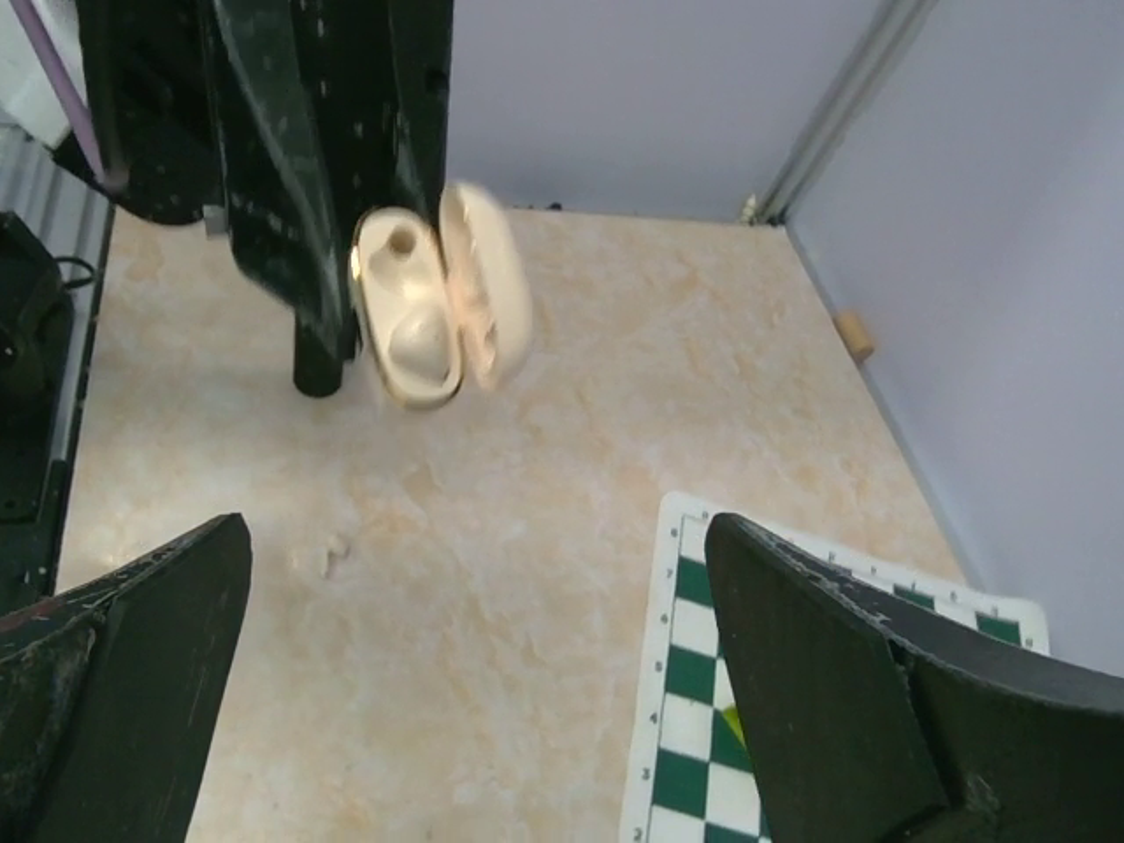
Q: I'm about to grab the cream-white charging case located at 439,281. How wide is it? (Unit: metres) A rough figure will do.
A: My estimate is 0.04 metres.
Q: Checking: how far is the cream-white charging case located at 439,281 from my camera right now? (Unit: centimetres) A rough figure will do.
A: I'd estimate 19 centimetres.
